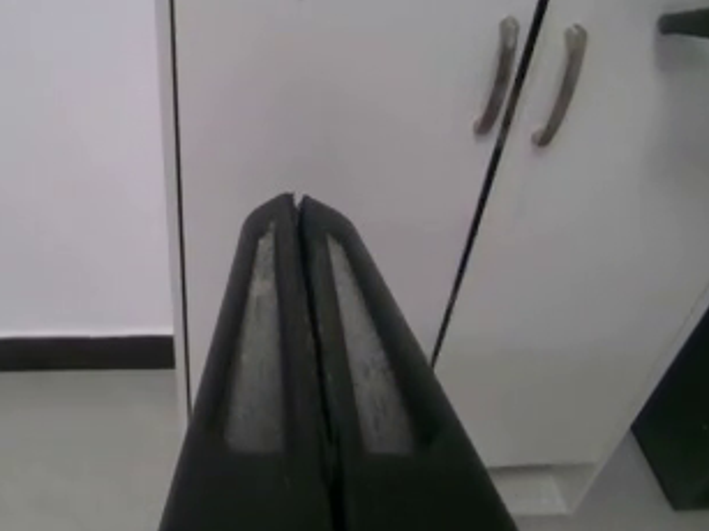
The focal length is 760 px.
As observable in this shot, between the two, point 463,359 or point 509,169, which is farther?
point 463,359

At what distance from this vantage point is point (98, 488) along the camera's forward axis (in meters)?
0.985

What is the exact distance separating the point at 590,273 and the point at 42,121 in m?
0.590

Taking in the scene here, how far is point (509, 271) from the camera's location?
0.705 meters

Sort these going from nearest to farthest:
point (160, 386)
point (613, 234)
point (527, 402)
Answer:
1. point (613, 234)
2. point (527, 402)
3. point (160, 386)

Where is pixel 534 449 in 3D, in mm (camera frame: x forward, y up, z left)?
(945, -217, -207)

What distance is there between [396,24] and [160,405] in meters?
0.750

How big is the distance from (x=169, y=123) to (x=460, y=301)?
1.095 ft

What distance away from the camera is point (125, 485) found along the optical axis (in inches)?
39.17

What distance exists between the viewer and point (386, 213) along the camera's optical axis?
24.65 inches

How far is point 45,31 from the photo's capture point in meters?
0.739

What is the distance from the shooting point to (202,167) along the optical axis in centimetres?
54.9

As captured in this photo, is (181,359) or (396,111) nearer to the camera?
(396,111)

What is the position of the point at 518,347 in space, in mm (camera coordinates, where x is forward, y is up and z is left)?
(790, -81, -158)

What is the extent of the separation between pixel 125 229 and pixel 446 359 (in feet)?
1.436

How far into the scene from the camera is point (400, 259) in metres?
0.667

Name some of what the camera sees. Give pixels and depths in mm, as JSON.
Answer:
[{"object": "cabinet", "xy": [333, 84], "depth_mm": 526}]

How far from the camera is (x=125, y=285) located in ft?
3.317
